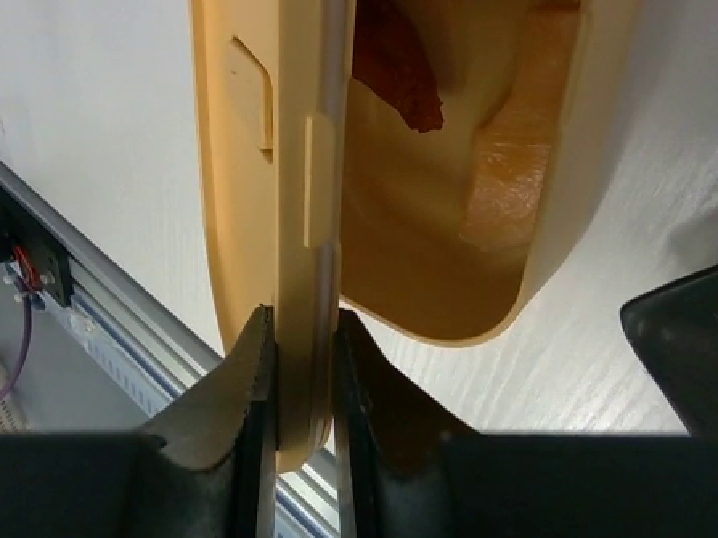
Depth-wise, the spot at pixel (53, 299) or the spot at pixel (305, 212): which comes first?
the spot at pixel (305, 212)
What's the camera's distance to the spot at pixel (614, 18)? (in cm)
13.9 centimeters
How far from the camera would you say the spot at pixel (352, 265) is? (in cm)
22.4 centimeters
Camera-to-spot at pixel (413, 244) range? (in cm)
22.9 centimeters
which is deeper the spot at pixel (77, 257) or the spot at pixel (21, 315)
the spot at pixel (21, 315)
